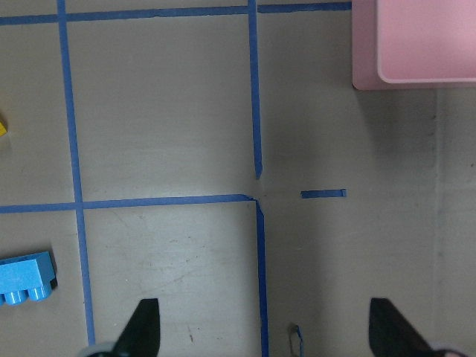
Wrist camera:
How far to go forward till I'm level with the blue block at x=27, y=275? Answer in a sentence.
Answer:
Along the tool axis, the blue block at x=27, y=275 sits beyond the tool tip by 265 mm.
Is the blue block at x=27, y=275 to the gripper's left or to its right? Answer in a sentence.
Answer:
Aligning the TCP with the blue block at x=27, y=275 requires a shift to the left.
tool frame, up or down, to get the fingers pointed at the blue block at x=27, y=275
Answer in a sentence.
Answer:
In the tool frame, the vertical direction toward the blue block at x=27, y=275 is down.
